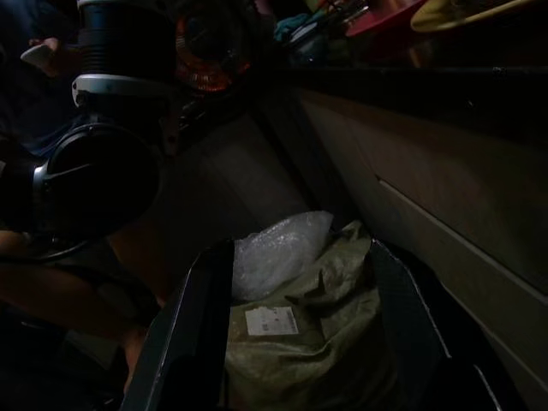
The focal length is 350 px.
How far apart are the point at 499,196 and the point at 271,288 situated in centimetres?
72.9

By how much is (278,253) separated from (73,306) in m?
0.539

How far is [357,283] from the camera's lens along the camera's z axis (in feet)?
2.710

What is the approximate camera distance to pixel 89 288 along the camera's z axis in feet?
2.957

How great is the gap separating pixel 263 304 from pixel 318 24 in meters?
0.715

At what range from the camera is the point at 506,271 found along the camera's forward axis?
0.344m

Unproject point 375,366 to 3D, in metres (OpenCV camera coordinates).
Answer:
(0.230, 0.387, 0.770)

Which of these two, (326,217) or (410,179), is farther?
(326,217)

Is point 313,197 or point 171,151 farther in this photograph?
point 313,197

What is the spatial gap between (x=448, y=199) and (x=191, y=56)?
675 mm

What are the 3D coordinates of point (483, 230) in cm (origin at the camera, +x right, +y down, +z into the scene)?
(20.7, 3.6, 33.8)

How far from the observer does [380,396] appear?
2.492 ft

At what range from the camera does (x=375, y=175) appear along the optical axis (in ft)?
2.042

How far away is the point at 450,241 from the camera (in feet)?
1.480

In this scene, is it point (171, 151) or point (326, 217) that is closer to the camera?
point (171, 151)

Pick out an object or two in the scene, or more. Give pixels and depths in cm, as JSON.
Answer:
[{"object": "sack", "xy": [300, 342], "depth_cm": 75.1}]

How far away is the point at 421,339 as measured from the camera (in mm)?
75

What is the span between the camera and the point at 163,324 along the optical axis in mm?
73
